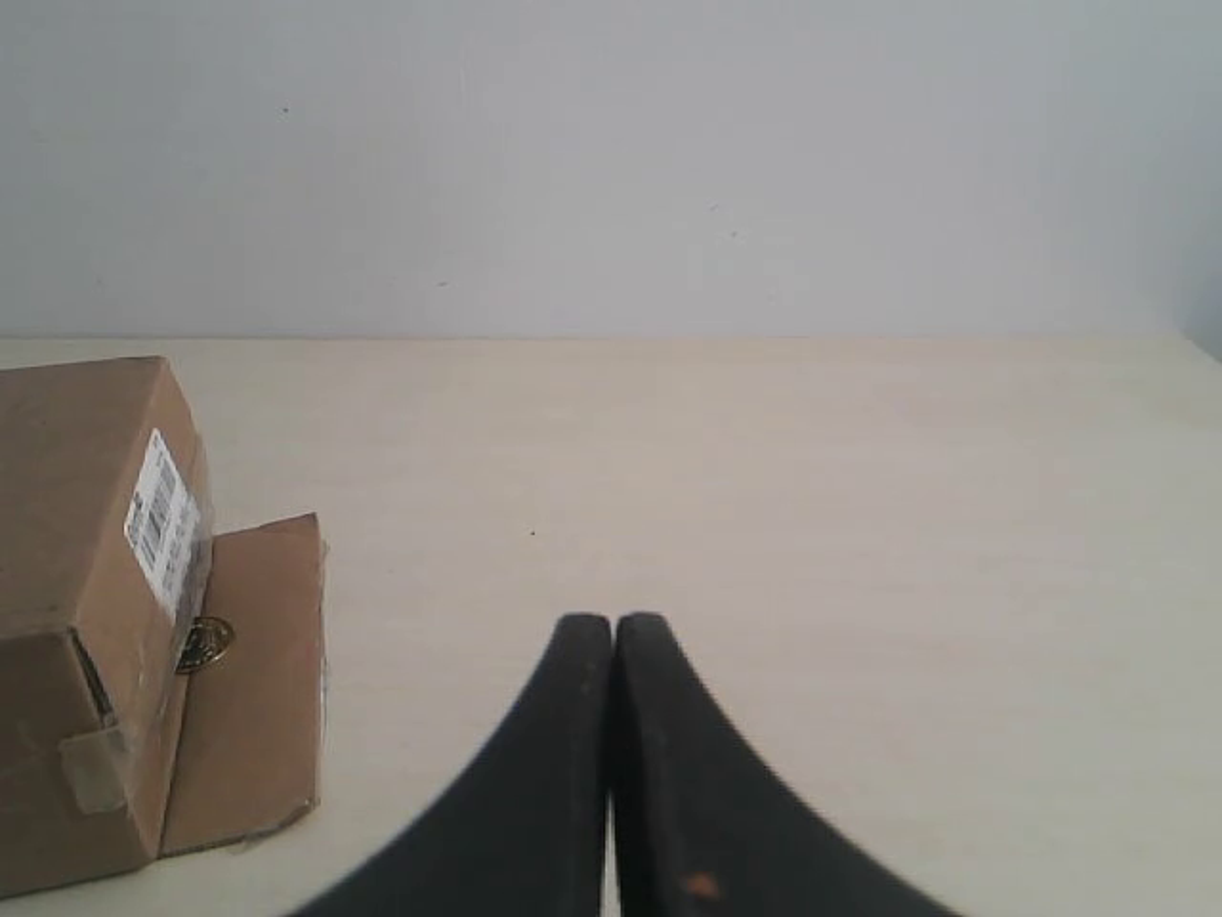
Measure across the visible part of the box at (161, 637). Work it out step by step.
Actual size ≈ 19.8 cm
Edges: (161, 360), (161, 854)
Apparent size = 854 - 360 = 494 px
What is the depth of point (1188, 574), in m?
0.449
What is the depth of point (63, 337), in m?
0.673
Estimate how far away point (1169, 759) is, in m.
0.353
